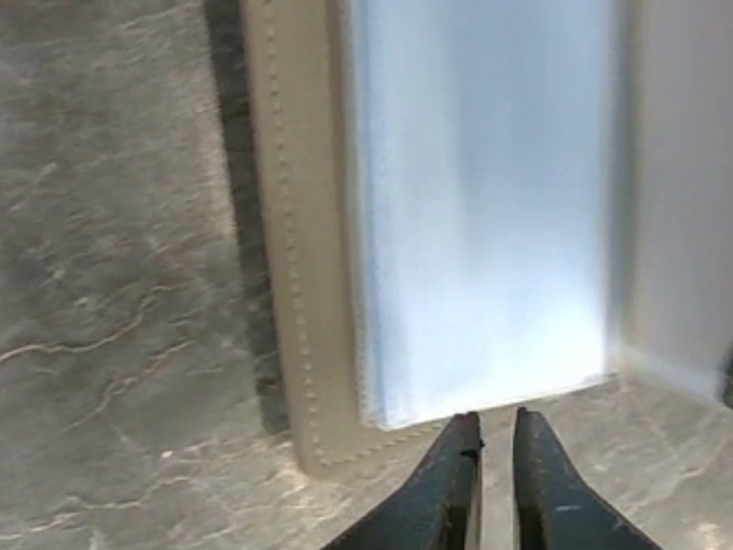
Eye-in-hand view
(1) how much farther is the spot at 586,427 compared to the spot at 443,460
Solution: 0.094 meters
